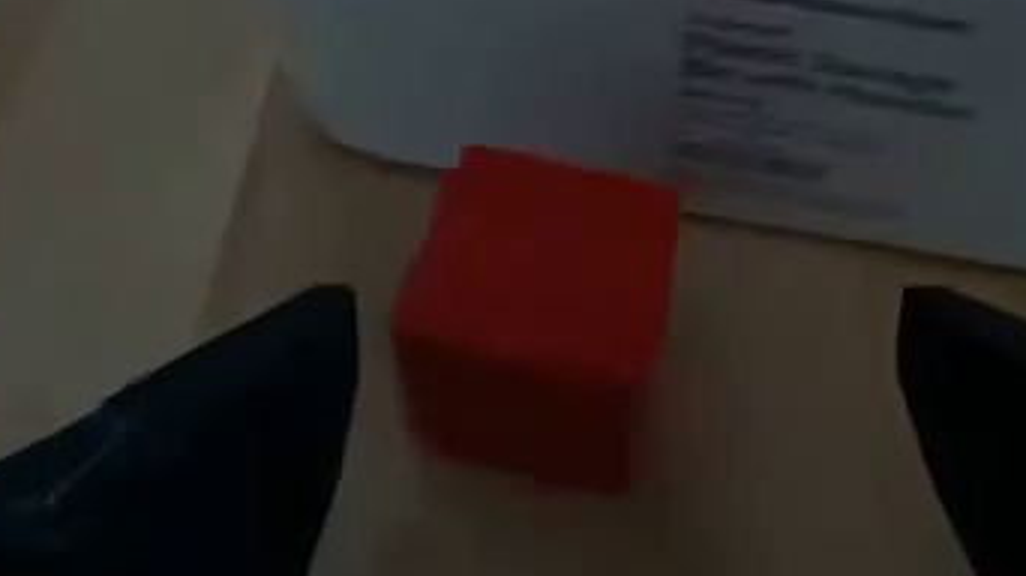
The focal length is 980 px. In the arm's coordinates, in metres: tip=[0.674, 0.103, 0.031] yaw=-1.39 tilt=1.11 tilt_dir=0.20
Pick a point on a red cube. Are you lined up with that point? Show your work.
Red cube: at (535, 307)
Where the gripper would land if it went straight down: (637, 331)
Gap right in the image ≈ -0.012 m
Gap up in the image ≈ 0.003 m
Image right, in the arm's axes = (cos(yaw), sin(yaw)) = (cos(-1.39), sin(-1.39)) = (0.180, -0.984)
Image up, in the arm's axes = (-sin(yaw), cos(yaw)) = (0.984, 0.180)
Move = gap right × image right + gap up × image up = -0.012 × (0.180, -0.984) + 0.003 × (0.984, 0.180) = (0.001, 0.012) m
Target = tip + move = (0.674, 0.103) + (0.001, 0.012) = (0.675, 0.115) m
Length of the move = √(0.001² + 0.012²) = 0.012 m
Lined up (within 0.02 m)? 0.012 < 0.02, so yes
